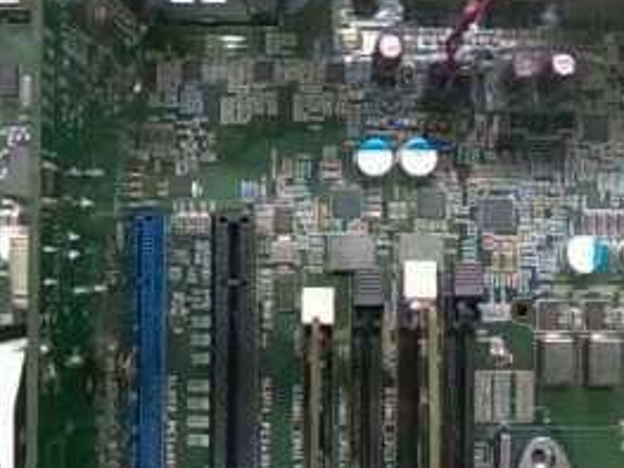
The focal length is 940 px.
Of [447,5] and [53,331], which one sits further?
[447,5]

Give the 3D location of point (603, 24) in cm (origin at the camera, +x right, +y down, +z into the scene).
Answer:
(6.5, -4.7, 20.7)

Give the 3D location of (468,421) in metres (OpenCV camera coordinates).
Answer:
(0.034, 0.041, 0.204)

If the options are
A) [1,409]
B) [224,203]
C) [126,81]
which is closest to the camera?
[1,409]

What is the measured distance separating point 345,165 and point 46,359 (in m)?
0.089

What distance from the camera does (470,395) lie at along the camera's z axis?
0.204 m

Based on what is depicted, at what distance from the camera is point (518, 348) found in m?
0.205

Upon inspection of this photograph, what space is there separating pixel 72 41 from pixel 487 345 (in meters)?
0.108

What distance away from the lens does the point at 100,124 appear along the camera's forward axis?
0.169 m

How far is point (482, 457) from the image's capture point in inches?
8.05

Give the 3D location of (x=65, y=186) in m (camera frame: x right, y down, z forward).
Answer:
(-0.038, -0.007, 0.149)

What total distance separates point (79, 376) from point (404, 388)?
0.246 ft

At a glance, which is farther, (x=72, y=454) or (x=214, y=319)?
(x=214, y=319)

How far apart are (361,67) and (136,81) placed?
49 millimetres

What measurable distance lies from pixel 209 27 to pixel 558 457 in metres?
0.122

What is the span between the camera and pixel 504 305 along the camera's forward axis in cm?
20.6

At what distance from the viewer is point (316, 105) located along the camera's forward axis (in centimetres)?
21.0

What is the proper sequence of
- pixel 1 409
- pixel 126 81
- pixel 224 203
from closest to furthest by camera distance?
pixel 1 409
pixel 126 81
pixel 224 203

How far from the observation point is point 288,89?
21.0cm

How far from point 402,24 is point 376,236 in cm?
4.7

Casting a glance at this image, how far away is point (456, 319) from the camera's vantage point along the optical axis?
0.651ft

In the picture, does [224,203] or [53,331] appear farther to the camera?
[224,203]

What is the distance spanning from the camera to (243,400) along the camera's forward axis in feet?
0.672
